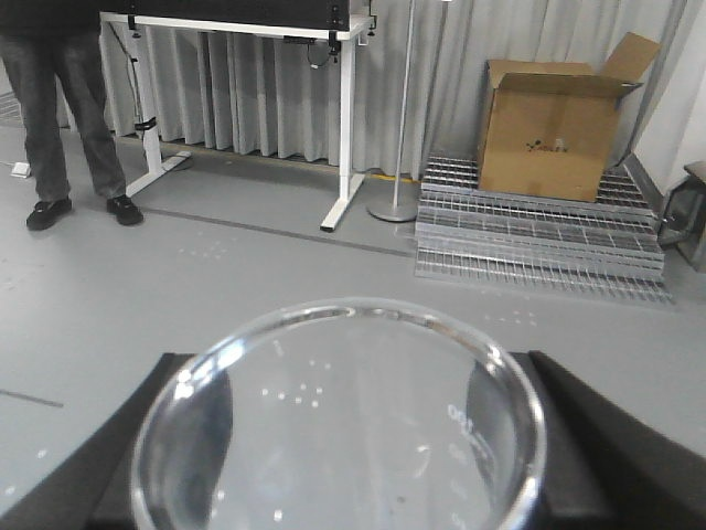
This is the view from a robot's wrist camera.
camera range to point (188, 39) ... 298.7 cm
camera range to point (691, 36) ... 253.0 cm
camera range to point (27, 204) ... 257.4 cm
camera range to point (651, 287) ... 217.3 cm
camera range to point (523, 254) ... 225.5 cm
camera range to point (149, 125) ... 277.3 cm
